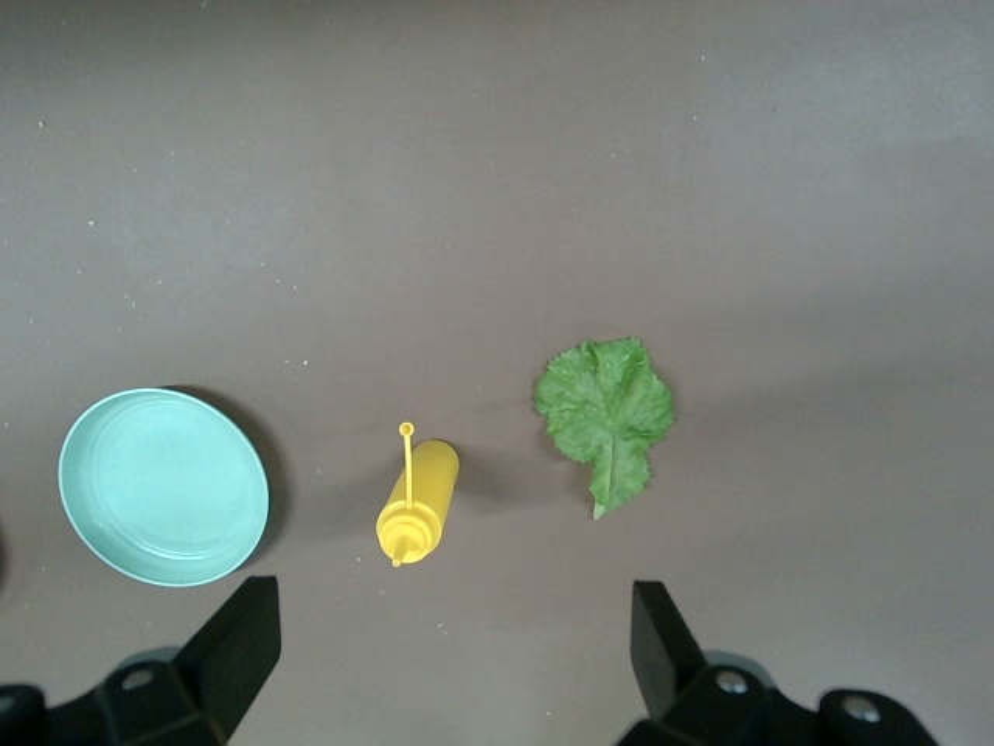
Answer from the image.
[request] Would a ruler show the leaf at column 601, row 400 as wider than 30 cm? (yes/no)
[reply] no
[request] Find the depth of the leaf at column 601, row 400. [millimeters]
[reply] 544 mm
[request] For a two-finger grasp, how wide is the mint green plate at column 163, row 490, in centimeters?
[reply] 19.8 cm
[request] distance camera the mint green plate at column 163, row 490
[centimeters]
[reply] 57.8 cm
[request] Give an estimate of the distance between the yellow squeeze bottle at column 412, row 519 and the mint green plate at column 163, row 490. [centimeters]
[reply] 40.9 cm
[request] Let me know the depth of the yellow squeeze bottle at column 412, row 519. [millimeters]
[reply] 287 mm
